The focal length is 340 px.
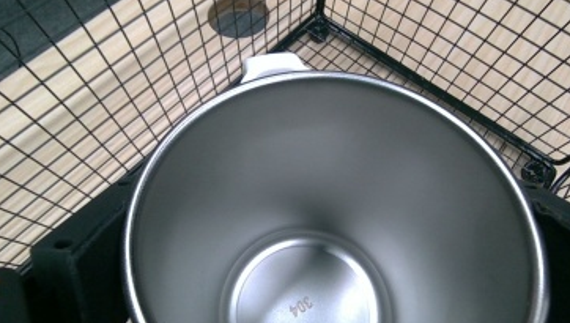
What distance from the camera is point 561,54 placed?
271 mm

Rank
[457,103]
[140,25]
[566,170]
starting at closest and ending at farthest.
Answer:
1. [566,170]
2. [457,103]
3. [140,25]

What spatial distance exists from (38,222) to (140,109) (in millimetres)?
93

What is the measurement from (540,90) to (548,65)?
1.20 inches

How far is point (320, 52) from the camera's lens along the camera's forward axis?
26.1 centimetres

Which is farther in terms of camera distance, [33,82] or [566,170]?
[33,82]

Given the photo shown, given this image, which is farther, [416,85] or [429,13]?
[429,13]

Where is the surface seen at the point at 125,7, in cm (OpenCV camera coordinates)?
(-13.0, -12.5, 28.0)

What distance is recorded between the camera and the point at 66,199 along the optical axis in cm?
20.8

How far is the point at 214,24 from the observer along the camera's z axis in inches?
10.96

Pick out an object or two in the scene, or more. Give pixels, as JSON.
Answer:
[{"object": "small white handle", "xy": [273, 65]}, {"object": "cup", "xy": [336, 233]}]

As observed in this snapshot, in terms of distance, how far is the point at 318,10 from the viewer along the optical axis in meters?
0.264

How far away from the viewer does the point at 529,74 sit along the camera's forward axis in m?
0.256

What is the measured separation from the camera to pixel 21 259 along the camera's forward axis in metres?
0.192

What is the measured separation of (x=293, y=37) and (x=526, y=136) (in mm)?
179

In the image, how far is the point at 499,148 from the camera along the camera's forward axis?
0.749ft

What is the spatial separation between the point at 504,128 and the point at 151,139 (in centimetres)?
23.6

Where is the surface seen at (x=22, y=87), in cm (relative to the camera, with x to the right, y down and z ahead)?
(-18.6, -5.2, 24.4)
